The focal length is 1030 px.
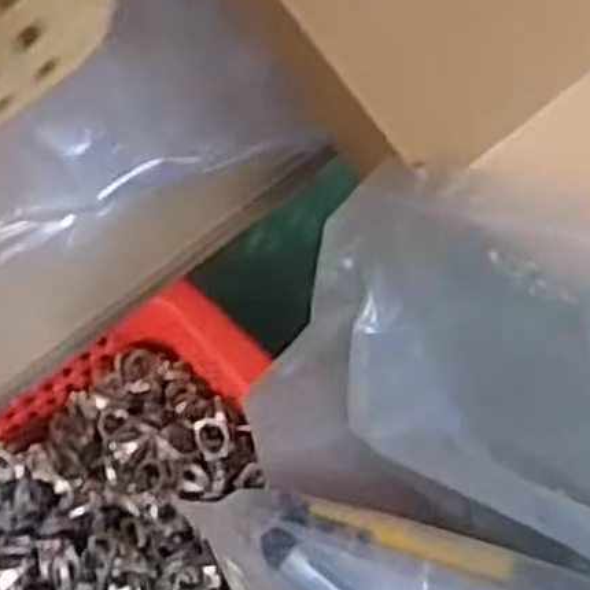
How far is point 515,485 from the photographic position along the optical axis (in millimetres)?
371

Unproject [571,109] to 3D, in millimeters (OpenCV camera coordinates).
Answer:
(100, -67, 371)

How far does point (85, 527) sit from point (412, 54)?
36.9 centimetres

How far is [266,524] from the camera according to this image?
0.397m

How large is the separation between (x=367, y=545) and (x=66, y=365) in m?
0.320

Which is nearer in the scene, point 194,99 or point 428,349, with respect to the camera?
point 428,349

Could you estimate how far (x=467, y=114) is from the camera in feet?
1.265

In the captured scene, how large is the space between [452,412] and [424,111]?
0.113 meters

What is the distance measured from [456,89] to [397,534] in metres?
0.168

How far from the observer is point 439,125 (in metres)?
0.385

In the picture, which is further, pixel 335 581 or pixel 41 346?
pixel 41 346

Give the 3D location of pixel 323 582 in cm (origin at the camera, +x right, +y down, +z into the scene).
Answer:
(1.1, 10.9, 38.4)

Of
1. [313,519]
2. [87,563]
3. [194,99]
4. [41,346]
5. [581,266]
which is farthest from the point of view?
[87,563]

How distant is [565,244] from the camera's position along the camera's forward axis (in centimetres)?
35.4

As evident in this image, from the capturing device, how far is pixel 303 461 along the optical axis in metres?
0.426

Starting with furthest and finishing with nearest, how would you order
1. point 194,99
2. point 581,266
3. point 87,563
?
point 87,563 → point 194,99 → point 581,266

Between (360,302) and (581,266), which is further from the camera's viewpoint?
(360,302)

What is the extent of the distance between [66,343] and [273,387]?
0.178 meters

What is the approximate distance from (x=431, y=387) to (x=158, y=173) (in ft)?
0.506

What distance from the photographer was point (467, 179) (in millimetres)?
370

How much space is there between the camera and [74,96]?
0.465 meters

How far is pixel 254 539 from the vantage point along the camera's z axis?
15.50 inches

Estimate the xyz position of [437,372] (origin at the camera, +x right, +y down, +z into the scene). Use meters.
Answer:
(0.055, 0.030, 0.395)
